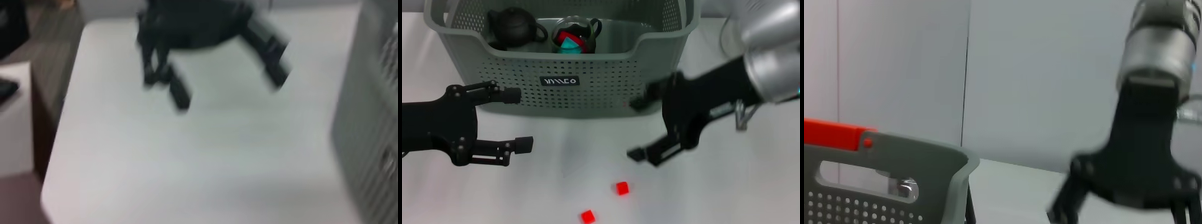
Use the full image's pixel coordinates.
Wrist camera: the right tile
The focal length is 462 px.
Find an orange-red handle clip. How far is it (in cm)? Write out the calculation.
Location: (819, 131)
Edges: (820, 146), (823, 121)
Size in pixels = √((823 - 820)² + (146 - 121)²) = 25 px
Physical size ≈ 2.4 cm
Distance from the camera = focal length · physical size / size in pixels = 462 · 2.4 / 25 = 44.4 cm
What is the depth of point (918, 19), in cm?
77.5
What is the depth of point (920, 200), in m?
0.43
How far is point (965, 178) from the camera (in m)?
0.34
